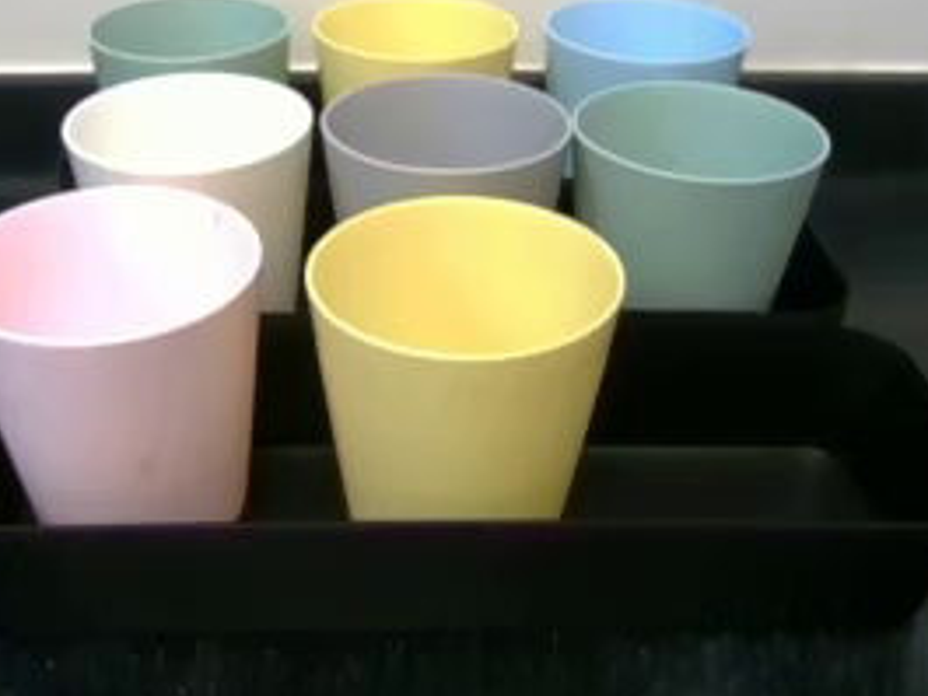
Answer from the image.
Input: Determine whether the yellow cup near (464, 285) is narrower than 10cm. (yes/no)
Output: Yes.
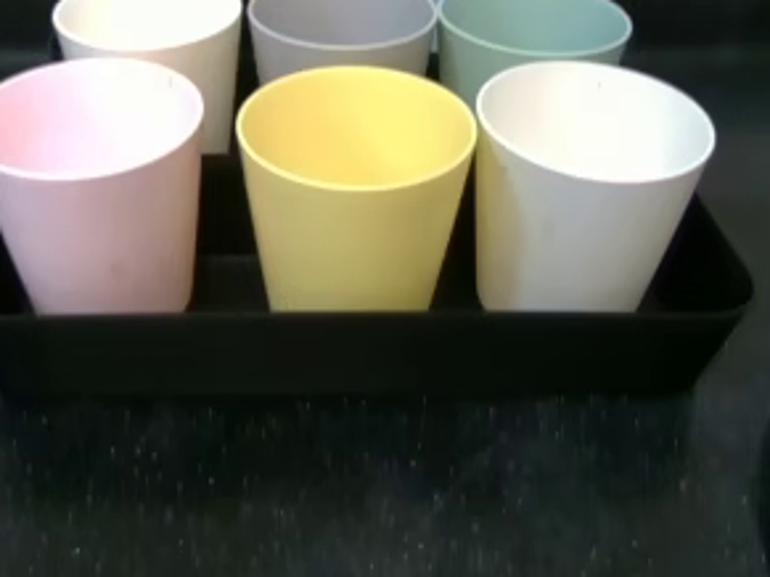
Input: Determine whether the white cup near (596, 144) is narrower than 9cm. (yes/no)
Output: Yes.
